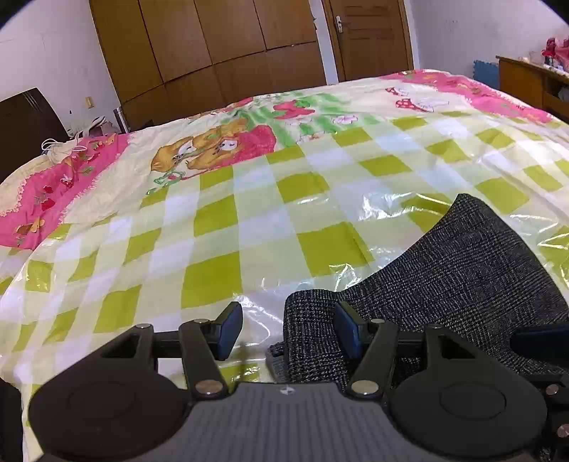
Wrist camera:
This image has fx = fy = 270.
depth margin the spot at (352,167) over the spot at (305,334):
0.178m.
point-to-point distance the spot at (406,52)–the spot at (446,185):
2.860m.
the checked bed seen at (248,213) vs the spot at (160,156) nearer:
The checked bed seen at (248,213).
